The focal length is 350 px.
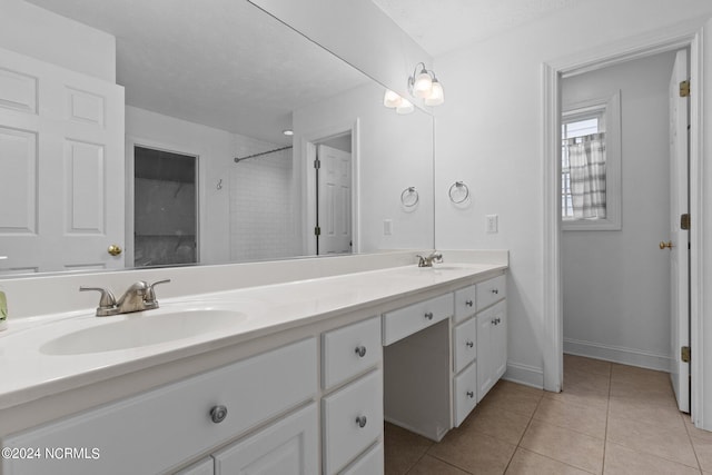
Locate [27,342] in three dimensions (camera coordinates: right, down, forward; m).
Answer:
(-0.63, 0.20, 0.67)

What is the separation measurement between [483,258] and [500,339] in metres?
0.55

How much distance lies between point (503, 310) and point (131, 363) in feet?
6.96

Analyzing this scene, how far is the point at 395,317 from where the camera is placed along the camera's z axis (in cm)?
120

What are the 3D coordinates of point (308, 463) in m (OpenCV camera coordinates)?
(-0.11, 0.55, 0.84)

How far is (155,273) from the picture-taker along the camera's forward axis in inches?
43.1

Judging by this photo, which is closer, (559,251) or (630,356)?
(559,251)

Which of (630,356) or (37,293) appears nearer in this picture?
(37,293)

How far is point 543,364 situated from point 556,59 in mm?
1880

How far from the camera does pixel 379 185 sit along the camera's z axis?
217cm

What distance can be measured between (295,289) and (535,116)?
73.7 inches

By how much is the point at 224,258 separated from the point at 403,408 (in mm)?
1142

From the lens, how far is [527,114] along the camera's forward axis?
7.29 ft

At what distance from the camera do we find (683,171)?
1802 mm

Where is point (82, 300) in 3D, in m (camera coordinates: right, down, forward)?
(-0.74, 0.17, 0.95)

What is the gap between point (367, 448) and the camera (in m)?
1.07

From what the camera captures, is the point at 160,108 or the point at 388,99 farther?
the point at 388,99

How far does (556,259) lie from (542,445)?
1045 mm

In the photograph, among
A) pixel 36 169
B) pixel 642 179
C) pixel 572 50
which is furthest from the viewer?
pixel 642 179

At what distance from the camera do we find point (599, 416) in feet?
6.03

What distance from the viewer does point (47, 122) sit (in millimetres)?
884

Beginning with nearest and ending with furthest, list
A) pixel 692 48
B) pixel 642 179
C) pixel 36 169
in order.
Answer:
pixel 36 169 < pixel 692 48 < pixel 642 179

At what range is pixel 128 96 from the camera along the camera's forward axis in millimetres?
1044
